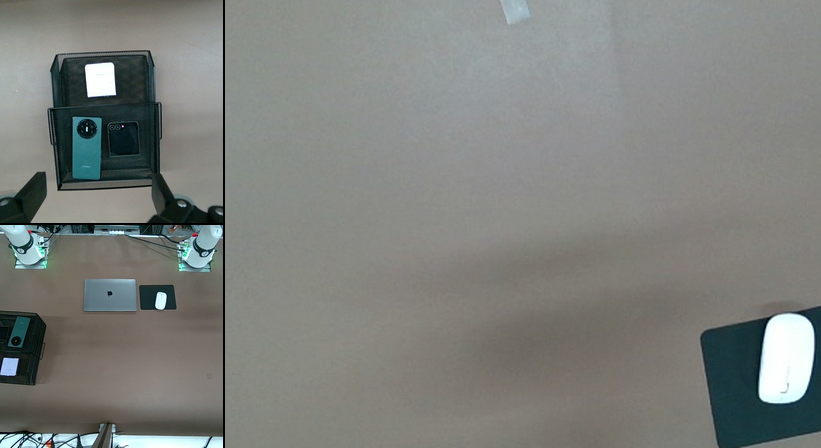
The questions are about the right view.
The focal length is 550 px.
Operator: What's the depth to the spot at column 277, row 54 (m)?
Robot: 0.58m
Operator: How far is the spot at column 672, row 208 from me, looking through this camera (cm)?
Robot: 58cm
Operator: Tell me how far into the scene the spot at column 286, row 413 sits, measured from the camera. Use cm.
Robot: 66cm
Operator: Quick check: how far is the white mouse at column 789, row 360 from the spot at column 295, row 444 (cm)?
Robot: 60cm
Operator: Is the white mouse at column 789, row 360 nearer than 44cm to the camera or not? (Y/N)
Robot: N
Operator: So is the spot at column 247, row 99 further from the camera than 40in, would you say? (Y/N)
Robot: N
